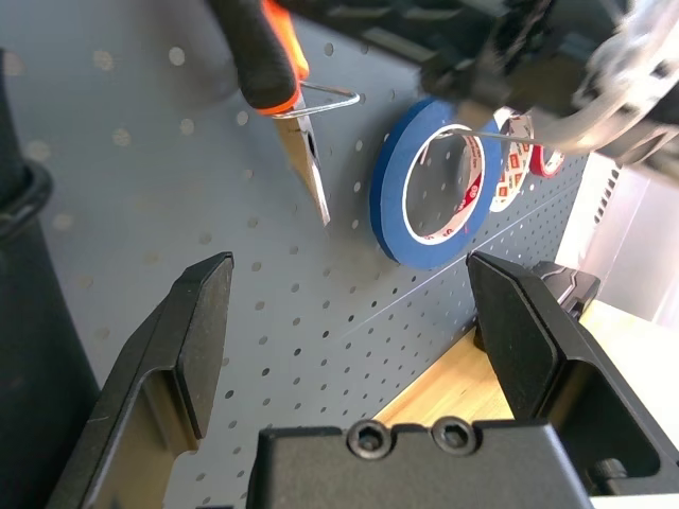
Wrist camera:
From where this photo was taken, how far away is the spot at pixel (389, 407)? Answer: 42.4 cm
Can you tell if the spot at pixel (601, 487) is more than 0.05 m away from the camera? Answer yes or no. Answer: yes
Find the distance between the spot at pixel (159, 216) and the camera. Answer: 17.5 cm
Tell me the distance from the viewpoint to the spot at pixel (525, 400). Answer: 9.5 cm
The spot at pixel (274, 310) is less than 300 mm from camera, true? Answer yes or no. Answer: yes
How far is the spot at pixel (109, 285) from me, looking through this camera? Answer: 16.9 cm
